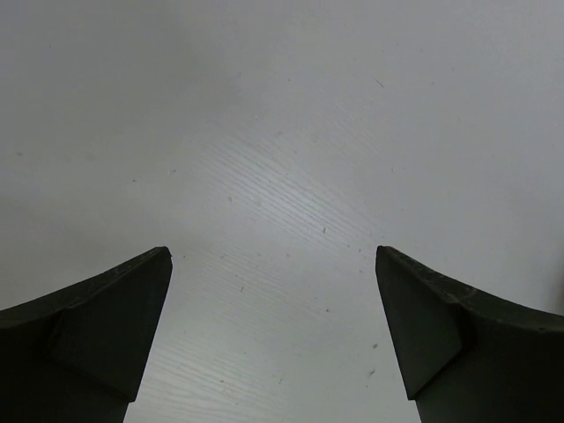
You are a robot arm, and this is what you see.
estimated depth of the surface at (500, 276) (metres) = 0.410
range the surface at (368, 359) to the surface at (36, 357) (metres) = 0.316
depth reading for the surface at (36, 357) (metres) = 0.071
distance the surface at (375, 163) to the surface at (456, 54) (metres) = 0.156
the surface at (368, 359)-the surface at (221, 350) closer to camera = surface at (221, 350)
